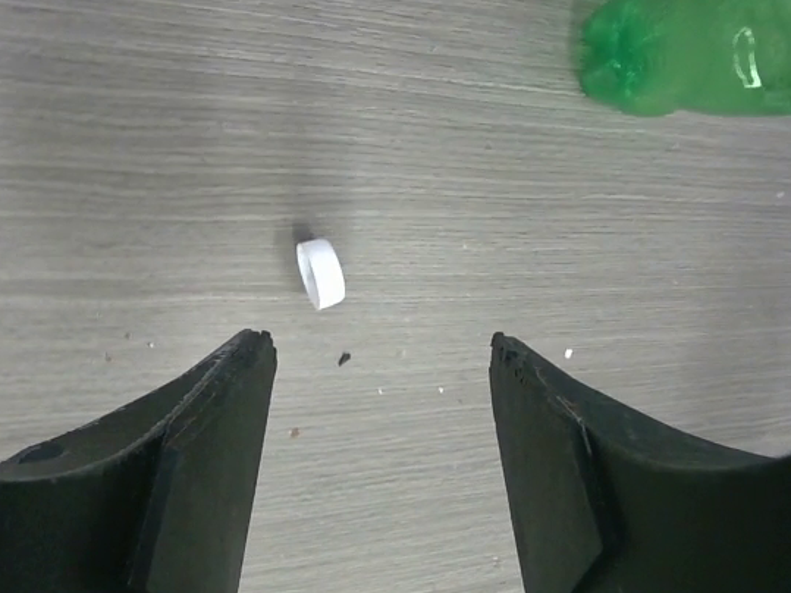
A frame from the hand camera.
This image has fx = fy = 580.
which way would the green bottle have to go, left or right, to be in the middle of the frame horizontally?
left
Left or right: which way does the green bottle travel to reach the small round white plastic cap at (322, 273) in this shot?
left
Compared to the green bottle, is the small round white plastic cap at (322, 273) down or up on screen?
down
